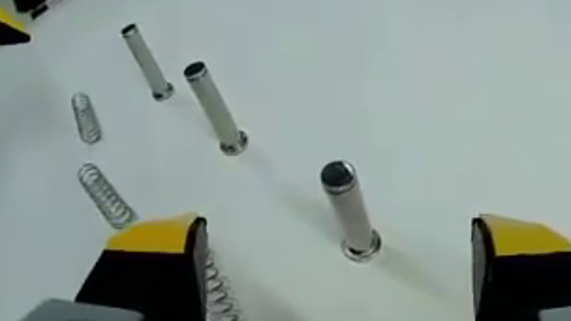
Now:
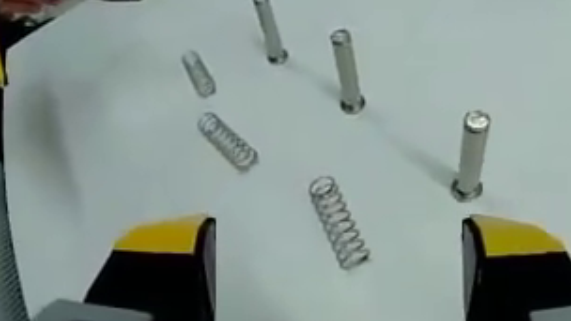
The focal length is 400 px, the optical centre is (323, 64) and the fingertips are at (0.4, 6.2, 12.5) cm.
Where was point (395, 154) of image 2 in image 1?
[280, 203]
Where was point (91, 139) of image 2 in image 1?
out of view
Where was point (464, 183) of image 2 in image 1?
[354, 239]
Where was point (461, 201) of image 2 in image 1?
[357, 261]
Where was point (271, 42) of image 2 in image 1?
[152, 76]
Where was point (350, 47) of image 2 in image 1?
[210, 82]
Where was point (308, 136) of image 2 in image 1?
[191, 183]
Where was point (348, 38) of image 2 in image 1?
[205, 72]
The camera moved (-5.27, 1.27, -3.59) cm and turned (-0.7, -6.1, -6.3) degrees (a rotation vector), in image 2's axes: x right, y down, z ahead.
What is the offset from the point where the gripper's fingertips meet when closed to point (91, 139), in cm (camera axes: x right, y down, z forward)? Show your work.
Same point in image 1: out of view, so can't triangulate
Depth by eye ≈ 28.6 cm
Right of the camera ≈ -19.3 cm
Down from the camera ≈ 6.3 cm
Offset = (right, down, depth) − fingertips = (-19.3, 6.3, 28.6) − (0.4, 6.2, 12.5) = (-19.7, 0.1, 16.1) cm
Between the fingers? no
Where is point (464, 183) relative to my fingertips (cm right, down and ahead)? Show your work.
Same point in image 1: (354, 239)
Lens distortion: too large to triangulate
Depth by eye ≈ 19.0 cm
Right of the camera ≈ 7.3 cm
Down from the camera ≈ 6.1 cm
Offset = (right, down, depth) − fingertips = (7.3, 6.1, 19.0) − (0.4, 6.2, 12.5) = (6.9, -0.1, 6.5) cm
Between the fingers? no
